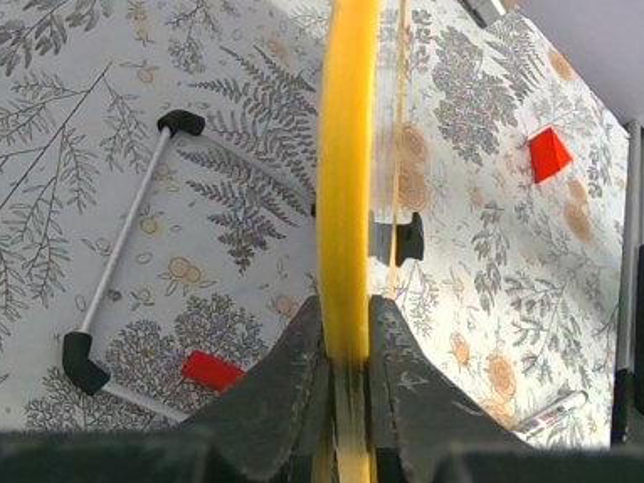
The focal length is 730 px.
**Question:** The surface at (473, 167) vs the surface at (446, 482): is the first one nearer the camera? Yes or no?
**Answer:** no

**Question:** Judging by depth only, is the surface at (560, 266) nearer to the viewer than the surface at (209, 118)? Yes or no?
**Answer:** no

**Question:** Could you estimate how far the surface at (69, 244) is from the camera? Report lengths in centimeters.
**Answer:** 31.4 cm

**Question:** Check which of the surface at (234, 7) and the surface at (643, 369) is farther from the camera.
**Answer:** the surface at (643, 369)

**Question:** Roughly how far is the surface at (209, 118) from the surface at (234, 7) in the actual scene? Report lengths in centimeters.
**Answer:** 9.6 cm

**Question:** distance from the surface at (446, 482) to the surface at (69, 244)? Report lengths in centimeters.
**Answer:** 30.3 cm

